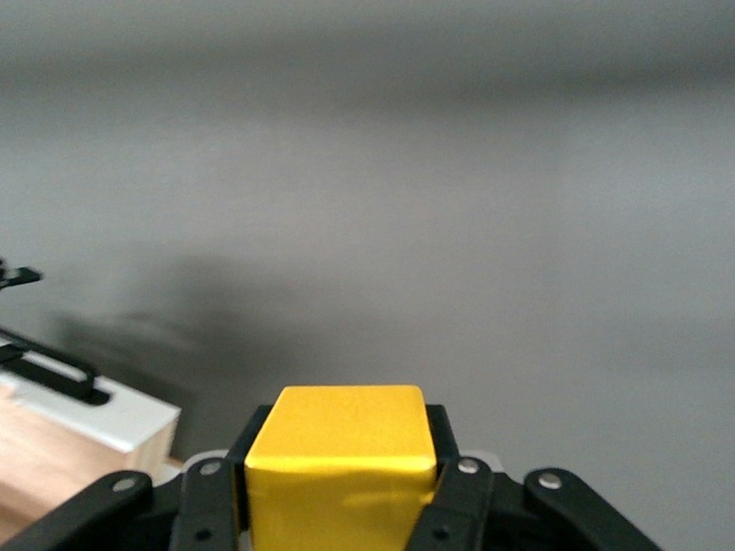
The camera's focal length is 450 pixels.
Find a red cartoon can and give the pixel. No red cartoon can in this image
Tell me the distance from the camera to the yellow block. 11.0 centimeters
